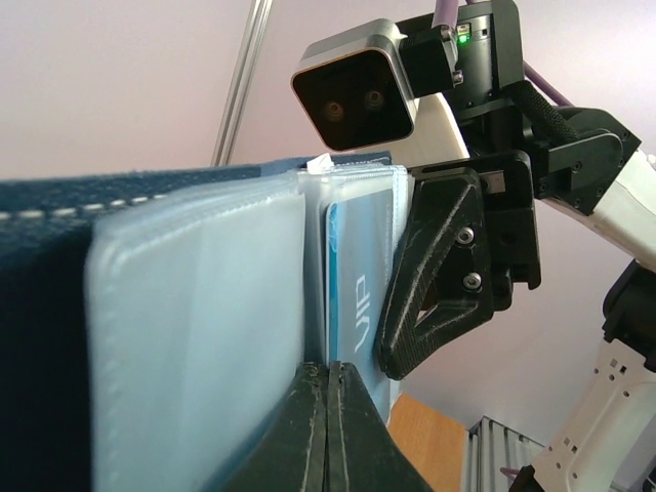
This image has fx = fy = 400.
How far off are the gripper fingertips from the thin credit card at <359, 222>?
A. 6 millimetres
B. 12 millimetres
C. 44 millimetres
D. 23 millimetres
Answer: C
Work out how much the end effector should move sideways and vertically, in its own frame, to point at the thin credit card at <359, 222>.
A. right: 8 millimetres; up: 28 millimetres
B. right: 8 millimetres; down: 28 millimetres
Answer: A
